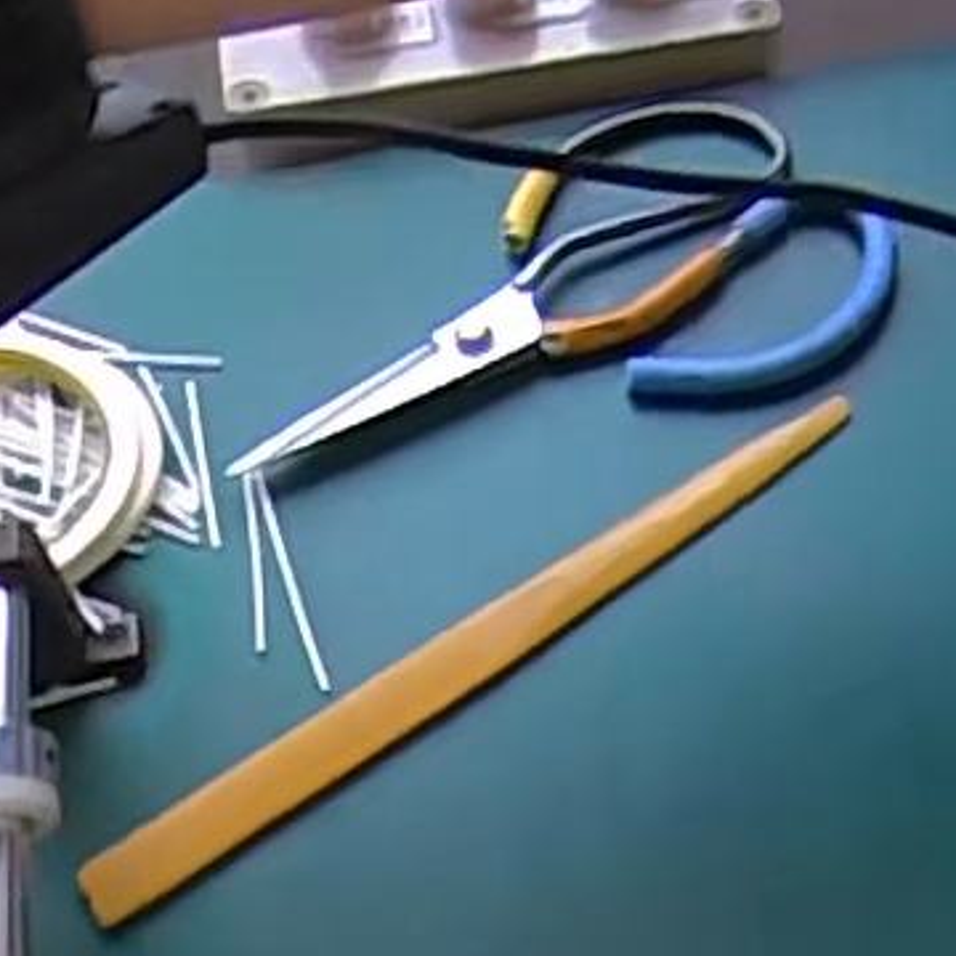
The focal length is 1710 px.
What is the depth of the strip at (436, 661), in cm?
42.1
